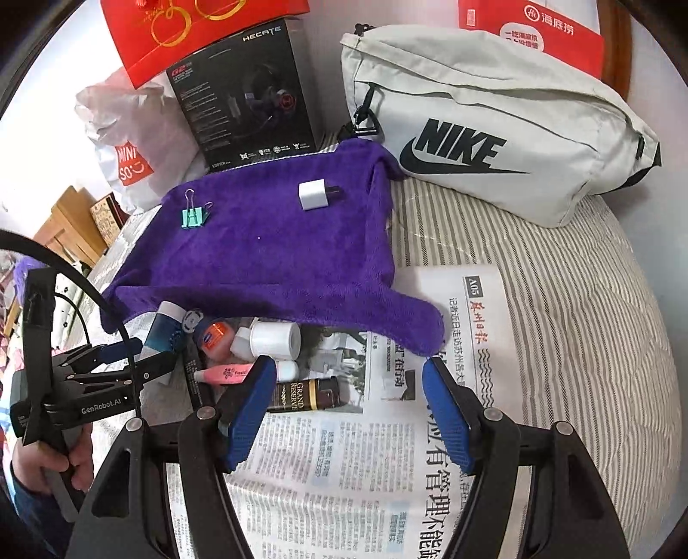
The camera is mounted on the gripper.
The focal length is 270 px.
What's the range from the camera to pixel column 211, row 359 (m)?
0.20 m

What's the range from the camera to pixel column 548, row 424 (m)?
0.14 m

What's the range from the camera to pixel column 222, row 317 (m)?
0.22 m

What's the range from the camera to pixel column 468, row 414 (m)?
0.07 m

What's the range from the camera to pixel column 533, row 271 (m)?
0.21 m

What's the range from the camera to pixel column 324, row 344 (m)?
0.20 m

